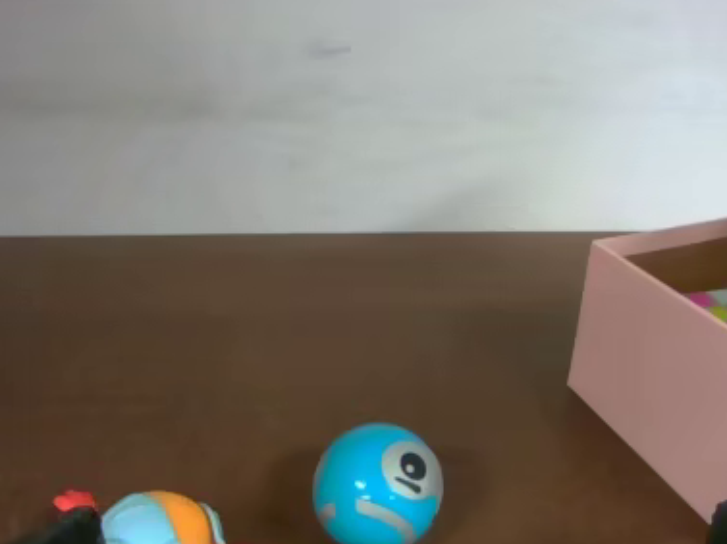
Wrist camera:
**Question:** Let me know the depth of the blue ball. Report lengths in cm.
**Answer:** About 26.0 centimetres.

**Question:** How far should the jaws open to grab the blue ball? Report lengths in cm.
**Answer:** About 5.5 centimetres.

